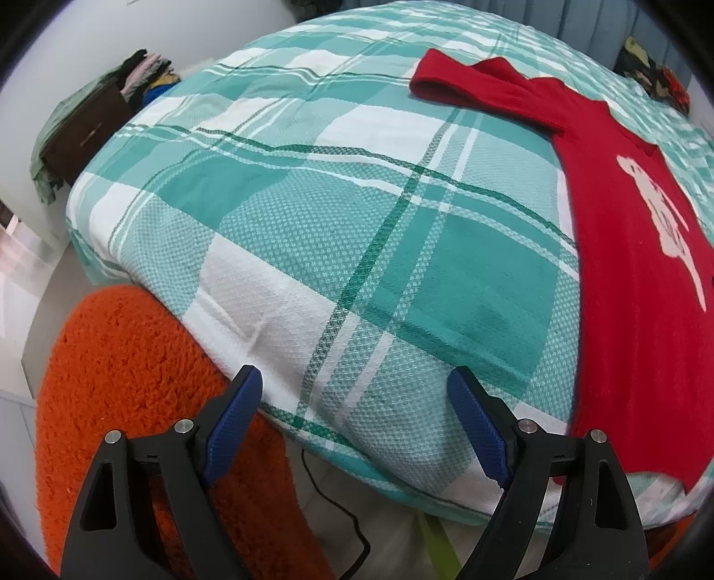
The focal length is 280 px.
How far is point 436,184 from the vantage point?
0.468 ft

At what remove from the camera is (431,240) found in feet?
0.413

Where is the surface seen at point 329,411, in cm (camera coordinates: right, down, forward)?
(-1.2, 5.5, 12.3)

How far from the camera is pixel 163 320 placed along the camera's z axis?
0.400ft

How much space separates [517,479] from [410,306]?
79 millimetres

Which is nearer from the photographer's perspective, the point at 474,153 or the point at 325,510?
the point at 474,153

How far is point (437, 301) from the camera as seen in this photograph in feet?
0.373

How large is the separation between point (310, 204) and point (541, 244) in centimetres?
12.6

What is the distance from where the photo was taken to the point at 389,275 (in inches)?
4.66

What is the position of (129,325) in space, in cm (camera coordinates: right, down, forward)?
(-11.5, 1.6, 10.6)

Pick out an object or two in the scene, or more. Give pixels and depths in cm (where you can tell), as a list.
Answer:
- red sweater (625, 277)
- dark cabinet (85, 134)
- shaggy orange rug (125, 393): 8.3 cm
- bed (277, 250): 12.5 cm
- thin black cable (361, 535)

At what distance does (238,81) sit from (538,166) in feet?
1.218

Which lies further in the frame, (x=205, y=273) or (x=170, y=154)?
(x=170, y=154)

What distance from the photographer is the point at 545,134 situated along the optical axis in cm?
18.2

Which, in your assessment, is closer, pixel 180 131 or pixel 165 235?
pixel 165 235

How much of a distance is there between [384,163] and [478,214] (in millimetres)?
64

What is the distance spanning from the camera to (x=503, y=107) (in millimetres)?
188

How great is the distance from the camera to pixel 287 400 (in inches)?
5.36
